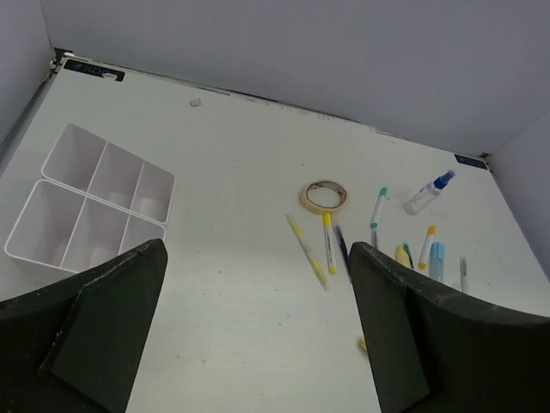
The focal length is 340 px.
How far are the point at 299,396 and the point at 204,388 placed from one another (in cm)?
13.3

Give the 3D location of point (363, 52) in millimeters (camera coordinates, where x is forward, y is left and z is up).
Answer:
(733, -209, 344)

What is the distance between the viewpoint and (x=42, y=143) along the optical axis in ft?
1.831

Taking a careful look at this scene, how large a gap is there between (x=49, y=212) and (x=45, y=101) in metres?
0.322

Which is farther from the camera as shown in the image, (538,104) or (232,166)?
(538,104)

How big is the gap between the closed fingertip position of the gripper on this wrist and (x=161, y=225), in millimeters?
343

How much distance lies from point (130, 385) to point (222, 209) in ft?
1.595

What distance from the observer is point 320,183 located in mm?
692

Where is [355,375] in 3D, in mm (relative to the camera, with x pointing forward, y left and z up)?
(504, -131, -249)

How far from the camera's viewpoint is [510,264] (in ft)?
2.467

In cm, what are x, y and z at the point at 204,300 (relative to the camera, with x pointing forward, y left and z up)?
(49.8, 9.5, -13.4)

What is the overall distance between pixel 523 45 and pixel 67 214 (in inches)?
36.85

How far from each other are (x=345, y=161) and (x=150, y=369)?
22.36 inches

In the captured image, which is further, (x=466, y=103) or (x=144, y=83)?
(x=466, y=103)

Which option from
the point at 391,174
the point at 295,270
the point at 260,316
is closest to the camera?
the point at 260,316

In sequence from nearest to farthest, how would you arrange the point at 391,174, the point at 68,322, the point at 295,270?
the point at 68,322, the point at 295,270, the point at 391,174

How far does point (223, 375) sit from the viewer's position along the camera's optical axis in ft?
1.474

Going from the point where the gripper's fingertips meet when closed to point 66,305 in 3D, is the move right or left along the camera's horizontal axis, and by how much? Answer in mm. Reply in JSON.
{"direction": "left", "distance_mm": 43}

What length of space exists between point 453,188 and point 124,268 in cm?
89.9

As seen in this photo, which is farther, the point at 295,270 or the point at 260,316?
the point at 295,270

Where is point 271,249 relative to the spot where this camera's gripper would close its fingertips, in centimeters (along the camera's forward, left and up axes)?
(43.1, -1.0, -5.2)

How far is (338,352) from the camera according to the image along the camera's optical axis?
0.516 m

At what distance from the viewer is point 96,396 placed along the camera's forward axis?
0.303ft

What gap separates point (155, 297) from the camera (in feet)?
0.454

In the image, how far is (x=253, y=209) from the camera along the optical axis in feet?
2.023

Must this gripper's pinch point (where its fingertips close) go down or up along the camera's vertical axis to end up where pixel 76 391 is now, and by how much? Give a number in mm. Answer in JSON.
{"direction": "down", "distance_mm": 29}

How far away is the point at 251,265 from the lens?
1.816 feet
